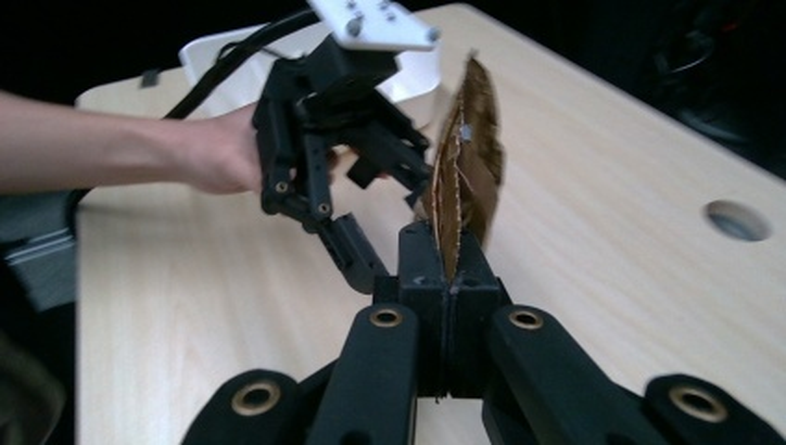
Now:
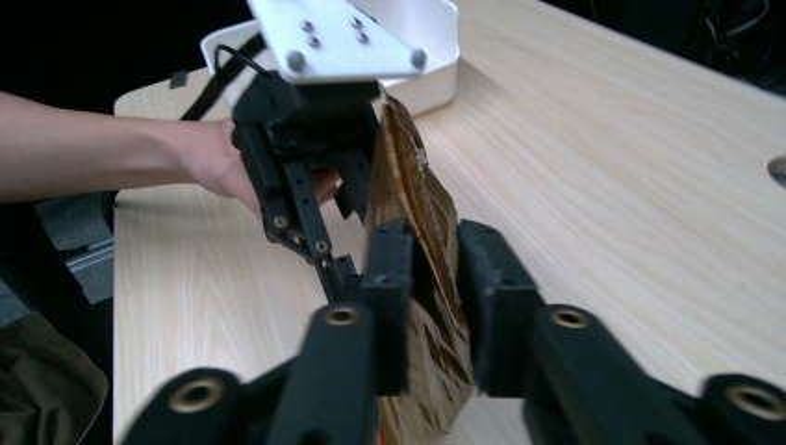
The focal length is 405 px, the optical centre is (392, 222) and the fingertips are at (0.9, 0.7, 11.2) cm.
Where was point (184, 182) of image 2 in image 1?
[168, 181]
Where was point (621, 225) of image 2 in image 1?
[580, 257]
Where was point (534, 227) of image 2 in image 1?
[502, 255]
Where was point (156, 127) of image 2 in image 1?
[144, 124]
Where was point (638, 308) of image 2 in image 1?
[592, 336]
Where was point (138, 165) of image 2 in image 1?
[123, 162]
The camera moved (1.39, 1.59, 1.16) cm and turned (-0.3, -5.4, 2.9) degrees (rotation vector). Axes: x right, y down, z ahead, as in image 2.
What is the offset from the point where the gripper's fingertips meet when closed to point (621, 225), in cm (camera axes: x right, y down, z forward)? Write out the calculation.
Match in image 1: (580, 257)
Lens distortion: small
With the camera's turn undone = (580, 257) rotated by (0.3, 5.4, -2.9) degrees = (630, 246)
Disparity in y = 246 - 225 = 21 px
Pixels from centre = 246 - 222 = 24 px
Depth = (focal length * move down - pixels from centre * move ahead) / disparity = (405 * 1.59 - 24 * 1.16) / 21 = (643.95 - 27.84) / 21 = 616.11 / 21 = 29.3 cm
Right of the camera ≈ 16.8 cm
Down from the camera ≈ 0.2 cm
From the fingertips = (right, down, depth) - fingertips = (16.8, 0.2, 29.3) - (0.9, 0.7, 11.2) = (15.9, -0.5, 18.1) cm
Between the fingers? no
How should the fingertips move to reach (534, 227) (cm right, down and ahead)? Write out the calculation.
Match in image 1: (502, 255)
Lens distortion: small
With the camera's turn undone = (502, 255) rotated by (0.3, 5.4, -2.9) degrees = (546, 247)
Disparity in y = 247 - 227 = 20 px
Pixels from centre = 247 - 222 = 25 px
Depth = (focal length * move down - pixels from centre * move ahead) / disparity = (405 * 1.59 - 25 * 1.16) / 20 = (643.95 - 29) / 20 = 614.95 / 20 = 30.7 cm
Right of the camera = (x - centre x) * depth / focal length = (534 - 392) * 30.7 / 405 = 10.8 cm
Down from the camera = (y - centre y) * depth / focal length = (227 - 222) * 30.7 / 405 = 0.4 cm
From the fingertips = (right, down, depth) - fingertips = (10.8, 0.4, 30.7) - (0.9, 0.7, 11.2) = (9.9, -0.3, 19.5) cm
Between the fingers? no
